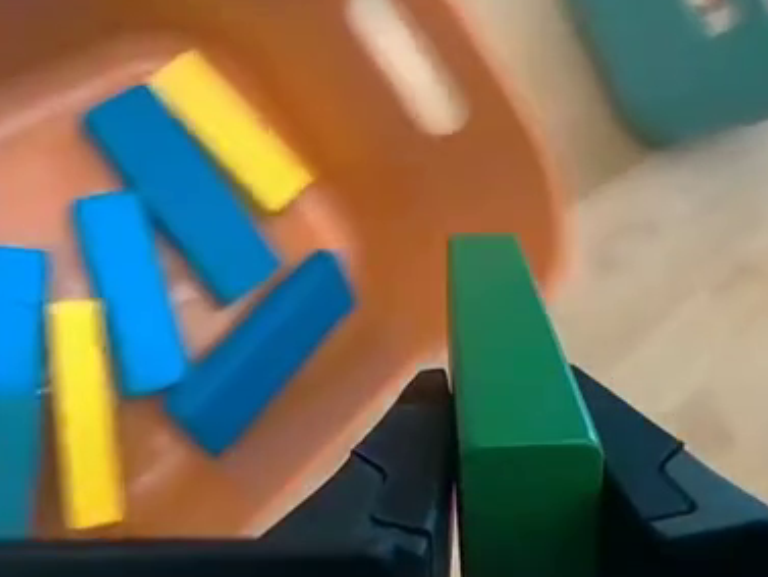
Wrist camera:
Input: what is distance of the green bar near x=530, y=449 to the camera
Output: The camera is 2.7 inches from the green bar near x=530, y=449.
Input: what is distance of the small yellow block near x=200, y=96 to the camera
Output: The camera is 10.6 inches from the small yellow block near x=200, y=96.
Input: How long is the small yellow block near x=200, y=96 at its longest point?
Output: Roughly 2.8 inches at its longest.
